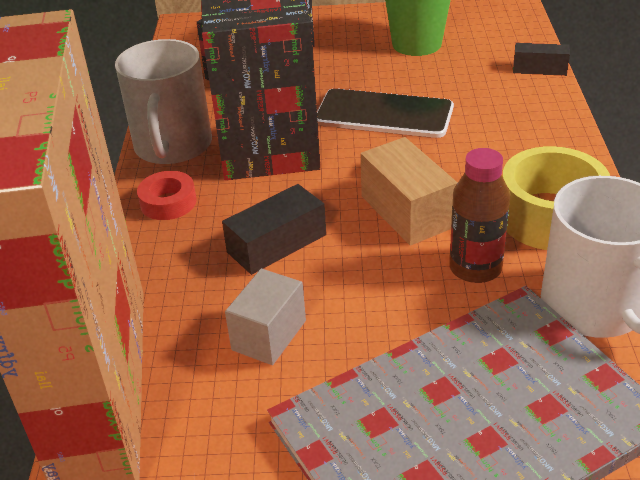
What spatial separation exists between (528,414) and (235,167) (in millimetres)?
403

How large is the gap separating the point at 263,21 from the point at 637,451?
48.4cm

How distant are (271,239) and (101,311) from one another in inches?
9.62

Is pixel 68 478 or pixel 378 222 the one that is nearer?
pixel 68 478

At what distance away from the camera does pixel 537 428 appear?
641mm

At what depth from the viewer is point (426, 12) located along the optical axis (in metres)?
1.048

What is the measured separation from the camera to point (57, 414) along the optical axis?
57.0 centimetres

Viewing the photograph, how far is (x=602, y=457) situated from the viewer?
619 mm

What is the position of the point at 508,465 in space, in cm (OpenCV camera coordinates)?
(13.0, 15.6, 61.8)

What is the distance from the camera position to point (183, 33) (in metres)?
1.172

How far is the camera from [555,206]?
2.295 feet

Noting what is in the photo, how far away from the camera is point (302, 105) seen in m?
0.870

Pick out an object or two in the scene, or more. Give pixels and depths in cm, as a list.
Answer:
- block (407, 190): 80.2 cm

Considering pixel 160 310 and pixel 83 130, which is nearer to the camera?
pixel 83 130

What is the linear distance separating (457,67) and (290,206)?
0.360m

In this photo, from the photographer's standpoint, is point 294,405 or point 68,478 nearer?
point 68,478

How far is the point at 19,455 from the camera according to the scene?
1634 mm

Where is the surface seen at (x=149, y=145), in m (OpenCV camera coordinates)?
(-0.178, -0.099, 0.934)
